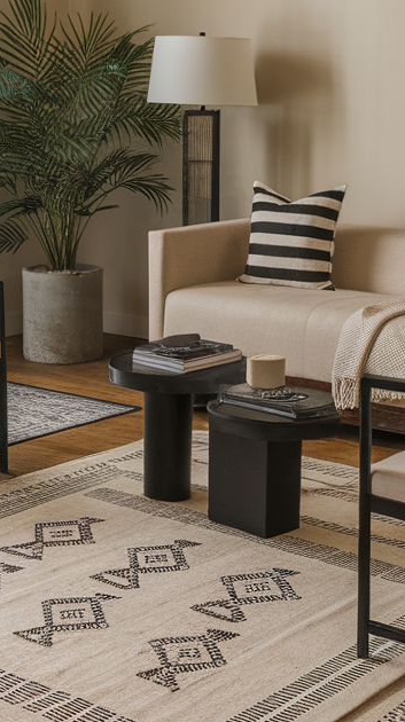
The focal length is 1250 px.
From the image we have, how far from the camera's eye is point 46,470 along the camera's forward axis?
4.31 meters

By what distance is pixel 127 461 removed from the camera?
174 inches

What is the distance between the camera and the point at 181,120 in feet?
19.9

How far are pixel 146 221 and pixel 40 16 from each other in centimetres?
115

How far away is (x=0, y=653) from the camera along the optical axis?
9.44ft

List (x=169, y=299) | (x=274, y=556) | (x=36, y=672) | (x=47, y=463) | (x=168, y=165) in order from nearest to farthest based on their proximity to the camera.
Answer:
1. (x=36, y=672)
2. (x=274, y=556)
3. (x=47, y=463)
4. (x=169, y=299)
5. (x=168, y=165)

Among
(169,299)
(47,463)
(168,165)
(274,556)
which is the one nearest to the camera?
(274,556)

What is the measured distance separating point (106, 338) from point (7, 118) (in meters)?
1.24

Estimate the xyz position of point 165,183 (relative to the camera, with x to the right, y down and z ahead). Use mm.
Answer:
(-186, -892, 6350)

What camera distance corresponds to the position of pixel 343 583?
333 centimetres

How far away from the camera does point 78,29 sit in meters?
6.69

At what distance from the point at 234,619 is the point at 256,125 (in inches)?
135

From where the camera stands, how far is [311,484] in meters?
4.21

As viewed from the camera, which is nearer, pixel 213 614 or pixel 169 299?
pixel 213 614

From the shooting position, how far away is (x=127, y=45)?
19.8 feet

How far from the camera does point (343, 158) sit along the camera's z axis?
5758 millimetres

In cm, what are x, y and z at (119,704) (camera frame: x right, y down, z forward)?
(-18, 73, 265)

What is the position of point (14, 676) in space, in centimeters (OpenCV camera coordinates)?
(-42, 70, 276)

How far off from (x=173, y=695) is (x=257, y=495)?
107cm

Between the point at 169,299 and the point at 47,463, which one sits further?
the point at 169,299

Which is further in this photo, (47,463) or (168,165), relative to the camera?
(168,165)

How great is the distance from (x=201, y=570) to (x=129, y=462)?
41.2 inches

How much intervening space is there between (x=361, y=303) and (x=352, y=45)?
4.64 ft
